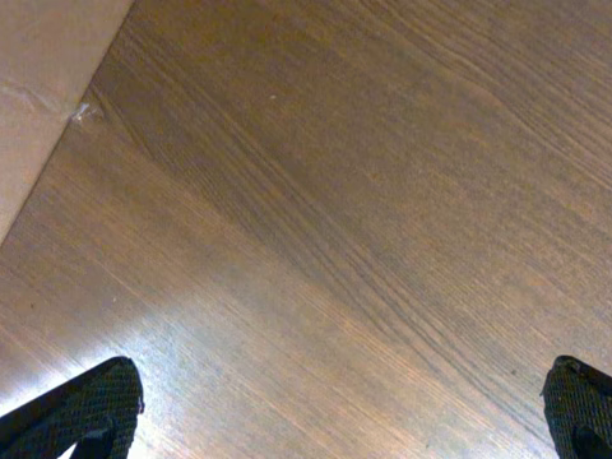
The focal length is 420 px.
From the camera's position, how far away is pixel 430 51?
0.27 meters

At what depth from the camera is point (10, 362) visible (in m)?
0.39

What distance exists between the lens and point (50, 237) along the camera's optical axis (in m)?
0.36

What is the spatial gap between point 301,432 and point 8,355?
0.27 meters

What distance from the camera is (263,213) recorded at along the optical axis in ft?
1.02

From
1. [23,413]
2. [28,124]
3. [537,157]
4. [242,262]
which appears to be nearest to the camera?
[23,413]

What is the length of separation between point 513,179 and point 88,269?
334 mm

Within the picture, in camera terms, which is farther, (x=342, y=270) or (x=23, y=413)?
(x=342, y=270)

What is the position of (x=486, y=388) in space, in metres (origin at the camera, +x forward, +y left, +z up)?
(0.274, -0.125, -0.110)

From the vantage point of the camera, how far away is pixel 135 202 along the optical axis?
0.34 m

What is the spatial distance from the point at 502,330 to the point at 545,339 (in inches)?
1.09

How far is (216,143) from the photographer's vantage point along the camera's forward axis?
317mm

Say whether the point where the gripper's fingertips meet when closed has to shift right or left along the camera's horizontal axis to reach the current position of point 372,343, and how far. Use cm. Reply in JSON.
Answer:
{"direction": "right", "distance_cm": 3.9}

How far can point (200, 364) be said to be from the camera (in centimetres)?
33.4

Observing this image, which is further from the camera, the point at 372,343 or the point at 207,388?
the point at 207,388

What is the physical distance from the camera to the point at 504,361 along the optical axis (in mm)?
270

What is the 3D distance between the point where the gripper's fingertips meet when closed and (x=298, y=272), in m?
0.21

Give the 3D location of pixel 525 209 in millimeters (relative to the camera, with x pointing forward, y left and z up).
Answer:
(260, -145, 13)

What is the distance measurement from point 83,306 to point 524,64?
0.38 metres

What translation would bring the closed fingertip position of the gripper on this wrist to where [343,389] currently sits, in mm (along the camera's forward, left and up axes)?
(208, -19, -84)

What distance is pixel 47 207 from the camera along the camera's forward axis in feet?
1.19

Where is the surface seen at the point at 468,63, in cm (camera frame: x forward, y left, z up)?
(26.4, -10.8, 11.0)

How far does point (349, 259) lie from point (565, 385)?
0.21m

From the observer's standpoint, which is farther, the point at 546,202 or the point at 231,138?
the point at 231,138

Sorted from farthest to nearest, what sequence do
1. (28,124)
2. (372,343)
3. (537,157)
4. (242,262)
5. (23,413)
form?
1. (28,124)
2. (242,262)
3. (372,343)
4. (537,157)
5. (23,413)

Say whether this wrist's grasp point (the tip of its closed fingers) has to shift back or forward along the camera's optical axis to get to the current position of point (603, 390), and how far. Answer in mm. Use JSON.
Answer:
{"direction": "back", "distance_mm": 25}
